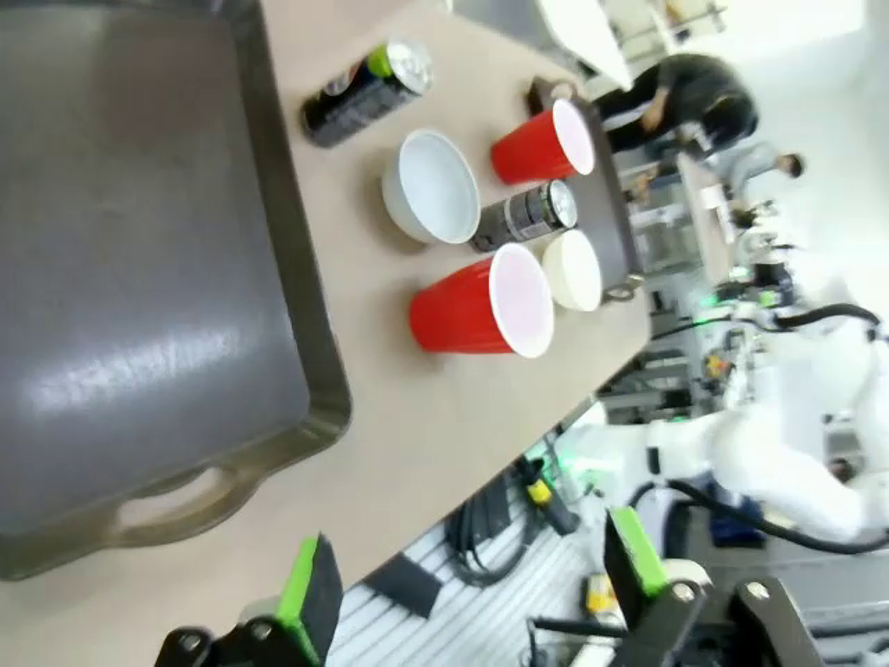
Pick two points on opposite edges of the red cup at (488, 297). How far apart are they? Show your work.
Real size ~ 12.4 cm
Edge pixels: (417, 293), (550, 302)
Size in pixels = sqrt((550 - 417)**2 + (302 - 293)**2) = 133 px
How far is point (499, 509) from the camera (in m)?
0.759
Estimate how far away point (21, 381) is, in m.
0.226
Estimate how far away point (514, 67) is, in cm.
72.6
